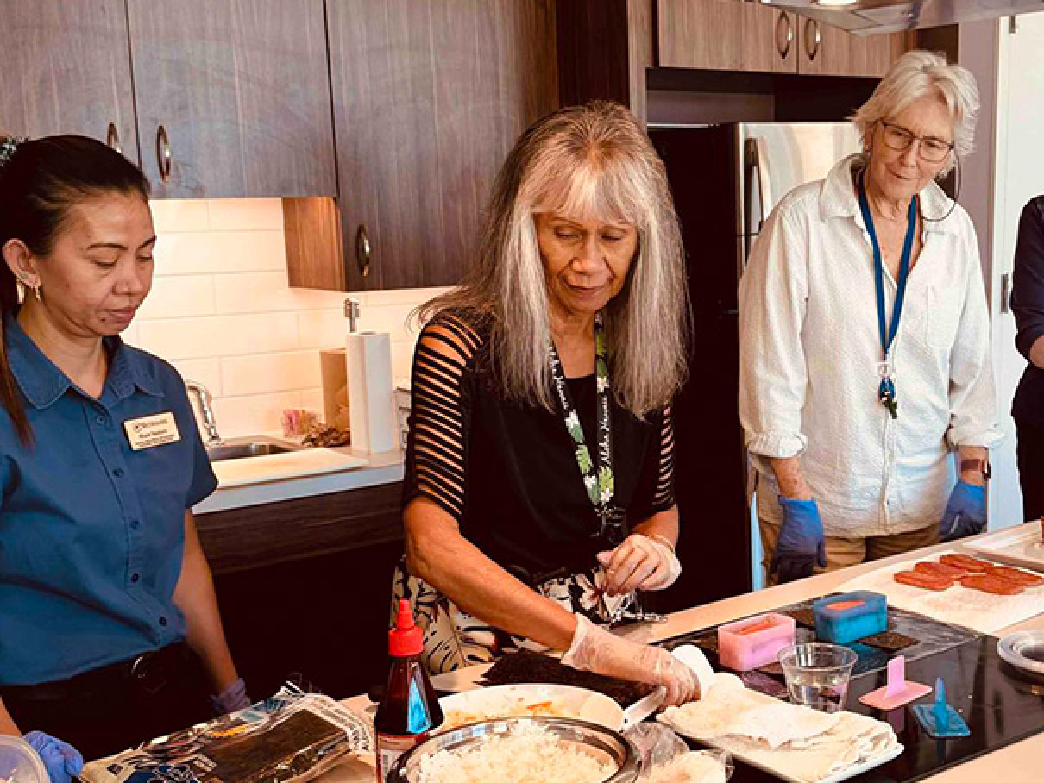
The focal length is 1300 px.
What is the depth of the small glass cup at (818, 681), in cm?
163.4
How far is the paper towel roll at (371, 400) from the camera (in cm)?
347.3
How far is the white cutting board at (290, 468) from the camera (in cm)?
330.9
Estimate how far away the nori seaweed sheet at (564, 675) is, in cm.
165.0
